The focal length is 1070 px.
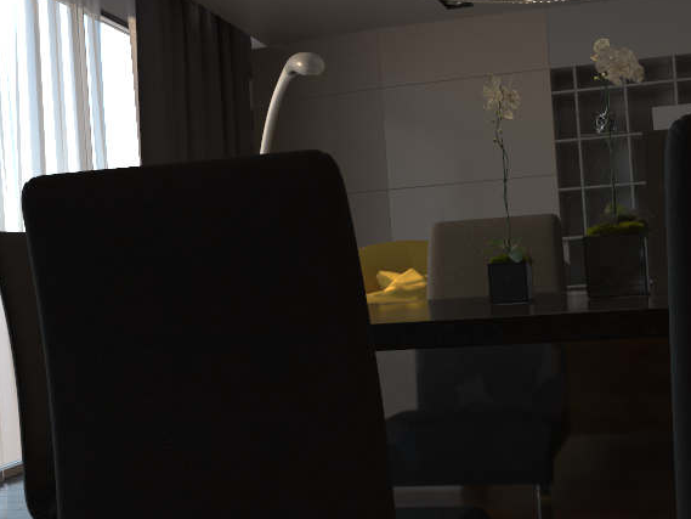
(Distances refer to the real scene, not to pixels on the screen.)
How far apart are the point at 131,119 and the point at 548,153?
267 cm

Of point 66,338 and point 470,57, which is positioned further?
point 470,57

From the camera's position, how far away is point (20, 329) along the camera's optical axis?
2.11 metres

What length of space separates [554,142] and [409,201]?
105 cm

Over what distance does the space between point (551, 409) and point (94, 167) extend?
464cm

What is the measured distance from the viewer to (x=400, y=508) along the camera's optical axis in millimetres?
1557

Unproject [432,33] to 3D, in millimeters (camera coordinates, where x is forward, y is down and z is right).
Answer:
(7174, -1526, 594)

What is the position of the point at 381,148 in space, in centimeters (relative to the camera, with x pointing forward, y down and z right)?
(730, -76, 25)

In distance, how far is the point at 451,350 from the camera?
198 cm

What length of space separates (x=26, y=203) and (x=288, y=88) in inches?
257

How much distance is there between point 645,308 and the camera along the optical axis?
1430 mm

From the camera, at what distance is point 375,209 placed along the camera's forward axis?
7329 millimetres

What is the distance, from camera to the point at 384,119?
729cm

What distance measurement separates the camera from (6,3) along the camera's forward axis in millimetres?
5328

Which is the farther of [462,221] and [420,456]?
[462,221]

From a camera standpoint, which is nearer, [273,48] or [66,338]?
[66,338]

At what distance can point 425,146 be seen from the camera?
23.6 feet

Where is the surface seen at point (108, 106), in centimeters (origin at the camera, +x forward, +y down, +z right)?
(633, -89, -136)

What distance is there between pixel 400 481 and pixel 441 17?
548cm

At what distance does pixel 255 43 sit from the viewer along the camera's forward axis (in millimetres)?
7995

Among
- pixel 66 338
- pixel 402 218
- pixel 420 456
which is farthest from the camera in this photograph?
pixel 402 218

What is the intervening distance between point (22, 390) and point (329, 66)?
563cm

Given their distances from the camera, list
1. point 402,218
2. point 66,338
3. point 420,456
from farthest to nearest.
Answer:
1. point 402,218
2. point 420,456
3. point 66,338
